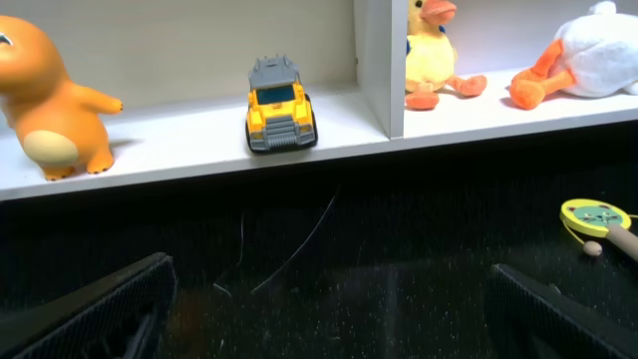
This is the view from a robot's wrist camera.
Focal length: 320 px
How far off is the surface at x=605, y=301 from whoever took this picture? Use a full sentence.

Seen from the camera, the surface at x=605, y=301 lies at a depth of 24.1 cm.

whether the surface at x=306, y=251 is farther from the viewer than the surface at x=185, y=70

No

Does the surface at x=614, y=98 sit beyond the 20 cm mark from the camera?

Yes

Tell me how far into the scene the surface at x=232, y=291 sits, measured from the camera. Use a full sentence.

Relative to the camera, the surface at x=232, y=291 sits at a depth of 28.8 cm.

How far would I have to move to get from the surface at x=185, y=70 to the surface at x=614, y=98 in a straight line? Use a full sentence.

The 3D distance between the surface at x=185, y=70 and the surface at x=614, y=98 comes to 48.4 cm.

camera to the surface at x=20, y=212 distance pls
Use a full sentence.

The distance from the camera to the surface at x=20, y=212 is 44.4 cm.

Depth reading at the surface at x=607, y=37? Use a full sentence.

In this image, the depth of the surface at x=607, y=37 is roughly 29.4 cm.

